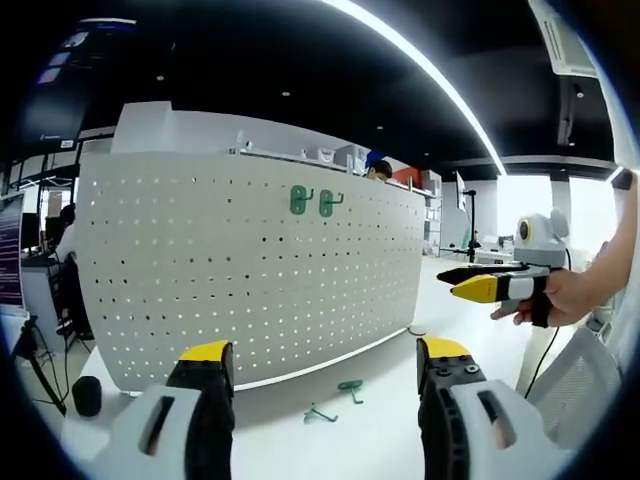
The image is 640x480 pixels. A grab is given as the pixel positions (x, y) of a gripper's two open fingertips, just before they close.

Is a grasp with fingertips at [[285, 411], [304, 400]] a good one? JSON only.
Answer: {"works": false, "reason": "misses"}

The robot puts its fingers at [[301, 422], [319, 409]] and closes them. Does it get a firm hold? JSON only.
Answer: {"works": true}

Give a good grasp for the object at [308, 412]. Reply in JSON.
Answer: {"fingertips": [[297, 421], [325, 408]]}

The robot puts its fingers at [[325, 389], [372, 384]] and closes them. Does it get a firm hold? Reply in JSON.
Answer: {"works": true}

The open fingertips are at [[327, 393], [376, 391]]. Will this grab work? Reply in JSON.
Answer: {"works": false, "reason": "misses"}

